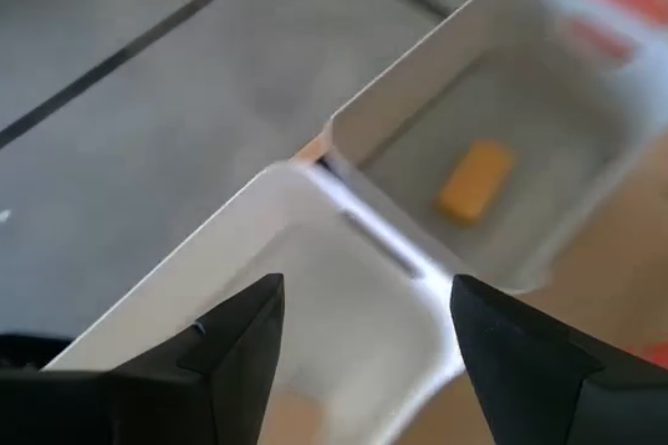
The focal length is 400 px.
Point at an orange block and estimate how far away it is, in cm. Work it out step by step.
Pixel: (475, 180)
Endpoints: (451, 219), (498, 143)
Apparent size = √((498 - 451)² + (219 - 143)²) = 89 px
True size ≈ 6.6 cm
Distance = focal length × true size / apparent size = 400 × 6.6 / 89 = 29.7 cm
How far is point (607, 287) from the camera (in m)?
0.264
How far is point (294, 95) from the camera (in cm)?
139.1
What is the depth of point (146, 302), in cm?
21.3
